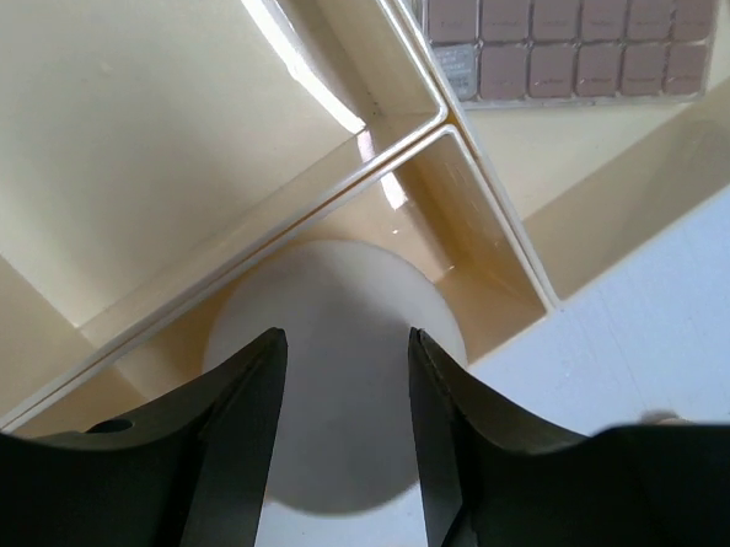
Estimate how far the point at 347,191 lies from the point at 105,241 in the physical scene.
A. 11.5 cm B. 5.7 cm
-> A
Depth of the point at 443,105 from the viewer?
A. 19.2 cm B. 13.6 cm
-> B
How much further from the lens than the point at 445,499 is the point at 347,191?
A. 9.1 cm B. 5.6 cm
-> B
dist the point at 423,228 to the point at 370,428?
A. 9.7 cm B. 31.8 cm C. 17.5 cm D. 57.7 cm
-> A
Depth reading at the point at 105,241?
A. 10.9 cm B. 19.4 cm
-> B
The point at 445,499 to the point at 443,105, how far?
A. 10.2 cm B. 18.6 cm
-> A
Of the two, the point at 370,428 and the point at 423,228, which one is farther back?
A. the point at 370,428 B. the point at 423,228
-> B
What distance separates the point at 68,245 from the camera?
A. 19.2 cm B. 9.0 cm C. 13.1 cm
-> A
